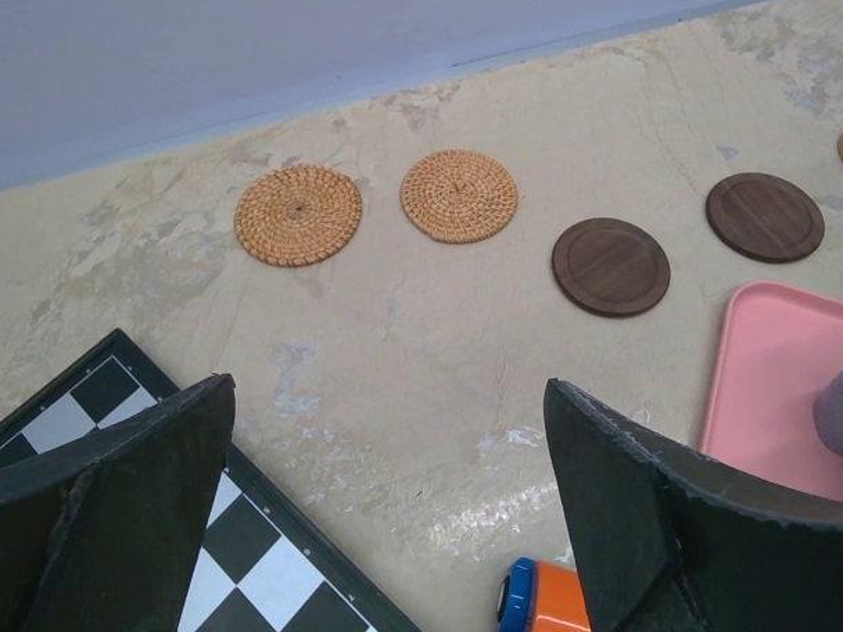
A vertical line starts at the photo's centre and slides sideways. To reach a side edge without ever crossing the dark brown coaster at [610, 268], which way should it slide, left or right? left
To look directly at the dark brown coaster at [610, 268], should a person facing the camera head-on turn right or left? left
